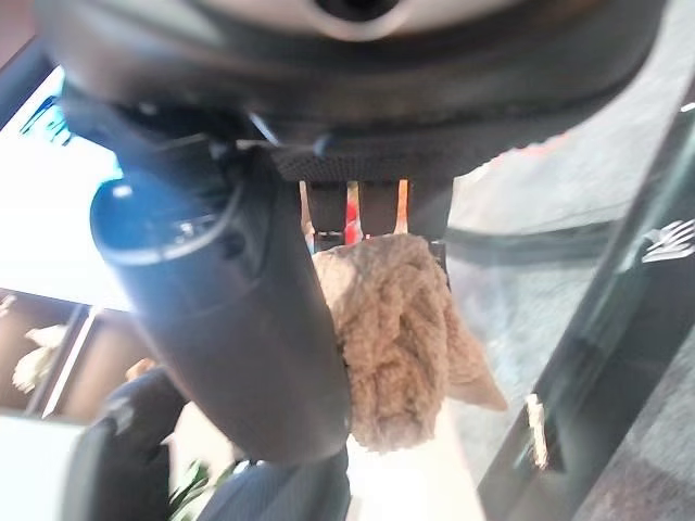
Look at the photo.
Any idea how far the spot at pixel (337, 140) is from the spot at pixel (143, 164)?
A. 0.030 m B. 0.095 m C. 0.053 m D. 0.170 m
A.
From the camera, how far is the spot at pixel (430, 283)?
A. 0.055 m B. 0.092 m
B.
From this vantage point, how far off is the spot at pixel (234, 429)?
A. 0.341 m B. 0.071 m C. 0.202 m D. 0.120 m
B.
